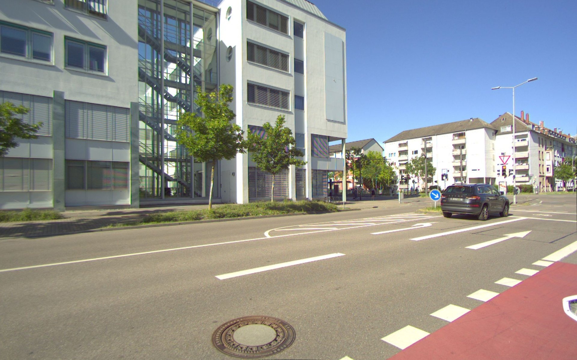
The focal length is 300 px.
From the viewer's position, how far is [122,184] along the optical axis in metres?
20.1

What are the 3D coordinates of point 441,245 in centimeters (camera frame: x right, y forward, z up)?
(381, 748, -154)

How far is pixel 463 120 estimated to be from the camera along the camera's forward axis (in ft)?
251

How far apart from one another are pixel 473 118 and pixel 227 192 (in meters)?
72.2

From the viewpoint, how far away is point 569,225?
1116 centimetres

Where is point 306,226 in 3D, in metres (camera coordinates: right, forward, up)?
(0.55, 10.65, -1.54)

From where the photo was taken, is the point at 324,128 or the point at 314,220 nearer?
the point at 314,220

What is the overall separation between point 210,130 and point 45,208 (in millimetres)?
11248

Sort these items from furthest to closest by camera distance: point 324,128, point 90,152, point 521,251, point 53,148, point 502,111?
point 502,111 > point 324,128 > point 90,152 > point 53,148 > point 521,251

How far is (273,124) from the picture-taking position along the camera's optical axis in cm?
2291

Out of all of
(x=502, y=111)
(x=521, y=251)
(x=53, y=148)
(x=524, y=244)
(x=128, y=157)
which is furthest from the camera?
(x=502, y=111)

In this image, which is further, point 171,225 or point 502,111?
point 502,111

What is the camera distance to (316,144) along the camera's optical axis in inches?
1205

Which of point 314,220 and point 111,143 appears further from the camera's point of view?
point 111,143

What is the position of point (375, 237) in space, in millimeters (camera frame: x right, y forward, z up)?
(2425, 8468, -1518)

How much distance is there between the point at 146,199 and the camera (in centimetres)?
2427

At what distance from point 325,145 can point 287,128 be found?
9.50 m

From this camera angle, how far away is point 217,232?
9692 millimetres

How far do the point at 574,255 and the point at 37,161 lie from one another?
77.6 feet

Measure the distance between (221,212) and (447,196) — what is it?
10.9m

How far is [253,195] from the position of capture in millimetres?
26154

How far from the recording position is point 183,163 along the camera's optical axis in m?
29.7

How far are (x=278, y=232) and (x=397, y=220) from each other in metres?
5.65
